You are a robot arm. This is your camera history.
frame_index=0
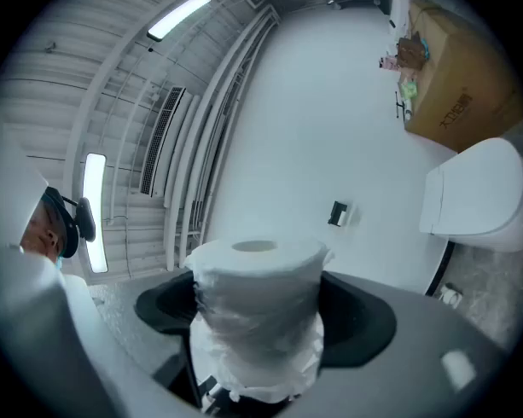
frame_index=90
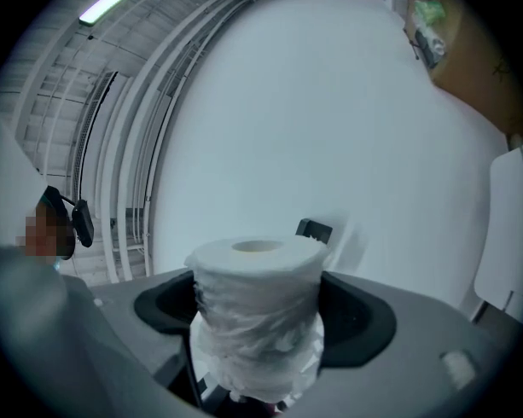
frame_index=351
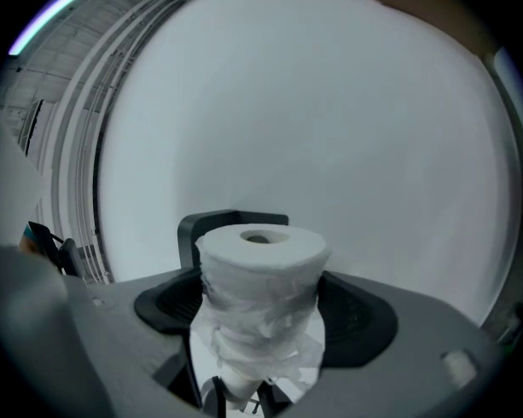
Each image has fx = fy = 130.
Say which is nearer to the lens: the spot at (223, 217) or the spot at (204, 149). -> The spot at (223, 217).
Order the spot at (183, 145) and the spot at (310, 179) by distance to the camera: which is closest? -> The spot at (310, 179).
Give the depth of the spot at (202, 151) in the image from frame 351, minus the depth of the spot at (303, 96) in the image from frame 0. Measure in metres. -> -0.92 m.
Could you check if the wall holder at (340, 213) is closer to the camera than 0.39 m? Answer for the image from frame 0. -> No.
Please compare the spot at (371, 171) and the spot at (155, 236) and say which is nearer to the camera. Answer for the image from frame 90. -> The spot at (371, 171).
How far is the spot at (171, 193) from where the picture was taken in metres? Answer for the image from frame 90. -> 0.99 m.
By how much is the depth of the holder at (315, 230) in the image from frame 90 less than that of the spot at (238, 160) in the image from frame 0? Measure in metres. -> 1.16 m.
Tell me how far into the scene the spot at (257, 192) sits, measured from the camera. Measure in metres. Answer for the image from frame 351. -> 0.20 m.
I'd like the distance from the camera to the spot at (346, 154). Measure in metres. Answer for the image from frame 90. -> 0.40 m.
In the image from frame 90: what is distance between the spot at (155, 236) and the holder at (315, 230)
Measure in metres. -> 1.64 m.
